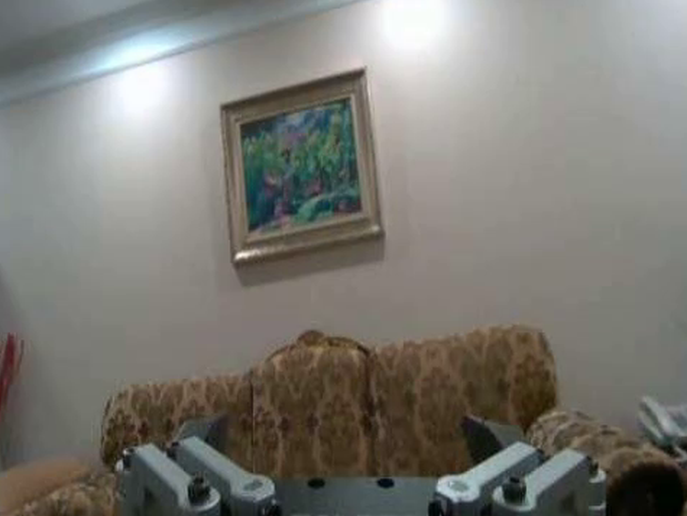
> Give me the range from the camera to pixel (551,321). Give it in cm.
228.5 centimetres
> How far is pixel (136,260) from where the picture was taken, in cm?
255.8 centimetres
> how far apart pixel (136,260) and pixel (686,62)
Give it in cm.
286.6 centimetres
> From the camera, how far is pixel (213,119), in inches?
101.7 inches
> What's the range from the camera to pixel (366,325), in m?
2.390 metres
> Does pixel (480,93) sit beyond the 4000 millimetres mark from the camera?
no
